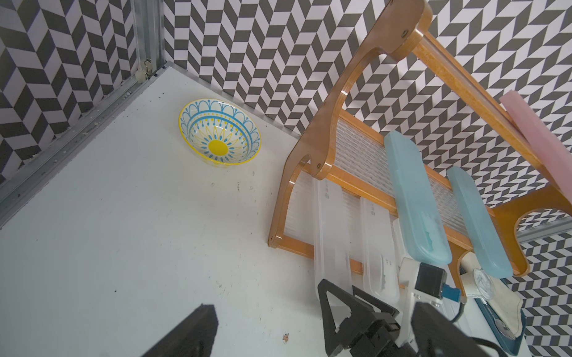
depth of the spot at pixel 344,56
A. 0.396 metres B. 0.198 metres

A.

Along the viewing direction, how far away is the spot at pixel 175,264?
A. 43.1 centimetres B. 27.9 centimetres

B.

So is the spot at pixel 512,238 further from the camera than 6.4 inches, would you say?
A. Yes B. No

A.

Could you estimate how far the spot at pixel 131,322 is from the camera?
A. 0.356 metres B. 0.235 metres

B.

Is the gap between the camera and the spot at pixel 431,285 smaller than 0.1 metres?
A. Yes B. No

B.

